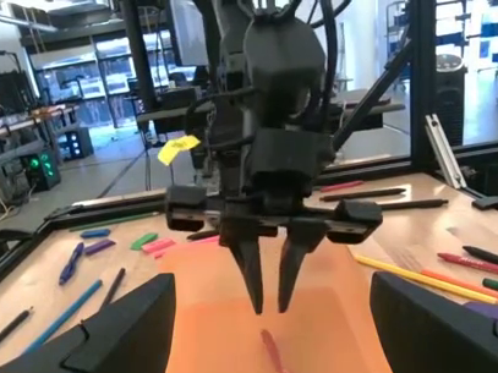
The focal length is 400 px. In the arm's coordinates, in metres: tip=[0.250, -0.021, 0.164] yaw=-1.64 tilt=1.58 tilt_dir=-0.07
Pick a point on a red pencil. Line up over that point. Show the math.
Red pencil: pixel (278, 365)
Spot straight below the gripper: below the image
Gap right in the image: about -0.004 m
Gap up in the image: about 0.177 m
Image right, in the arm's axes = (cos(yaw), sin(yaw)) = (cos(-1.64), sin(-1.64)) = (-0.069, -0.998)
Image up, in the arm's axes = (-sin(yaw), cos(yaw)) = (0.998, -0.069)
Move = gap right * image right + gap up * image up = -0.004 * (-0.069, -0.998) + 0.177 * (0.998, -0.069) = (0.177, -0.008) m
Target = tip + move = (0.250, -0.021) + (0.177, -0.008) = (0.427, -0.029) m
Length of the move = sqrt(0.177^2 + (-0.008)^2) = 0.177 m
Lined up before moving (within 0.02 m)? 0.177 >= 0.02, so no
